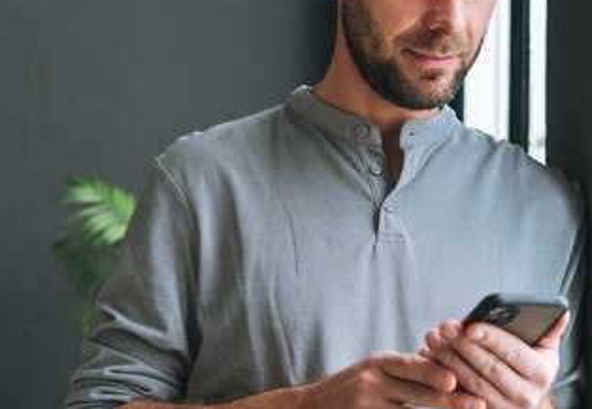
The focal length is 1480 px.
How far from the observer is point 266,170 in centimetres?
177

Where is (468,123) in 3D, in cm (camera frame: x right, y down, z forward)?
(38, -18, 326)

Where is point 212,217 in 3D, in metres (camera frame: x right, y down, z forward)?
(-0.10, 0.02, 1.74)

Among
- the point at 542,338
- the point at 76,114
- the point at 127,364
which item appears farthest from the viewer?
the point at 76,114

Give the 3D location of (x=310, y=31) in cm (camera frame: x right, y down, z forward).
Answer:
(4, -51, 435)

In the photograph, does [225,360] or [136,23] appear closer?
[225,360]

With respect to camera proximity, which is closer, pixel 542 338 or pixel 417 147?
pixel 542 338

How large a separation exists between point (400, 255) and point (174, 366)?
0.30m

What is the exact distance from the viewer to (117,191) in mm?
3839

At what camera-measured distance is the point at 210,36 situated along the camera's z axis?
4310 mm

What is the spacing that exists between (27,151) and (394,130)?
8.59ft

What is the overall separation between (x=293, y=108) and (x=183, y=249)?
0.24 m

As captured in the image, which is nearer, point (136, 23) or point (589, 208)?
point (589, 208)

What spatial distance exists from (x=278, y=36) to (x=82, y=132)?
64cm

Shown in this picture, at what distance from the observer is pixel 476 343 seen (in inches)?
54.3

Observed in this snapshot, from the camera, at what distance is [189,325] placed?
176 cm

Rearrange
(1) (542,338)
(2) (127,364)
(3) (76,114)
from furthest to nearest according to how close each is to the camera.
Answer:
(3) (76,114), (2) (127,364), (1) (542,338)

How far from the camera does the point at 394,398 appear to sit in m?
1.43

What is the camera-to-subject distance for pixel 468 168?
178cm

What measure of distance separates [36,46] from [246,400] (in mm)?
2826

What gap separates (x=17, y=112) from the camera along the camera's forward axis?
425 centimetres

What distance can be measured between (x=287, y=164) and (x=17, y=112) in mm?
2602

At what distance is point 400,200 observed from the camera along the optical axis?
1728 mm
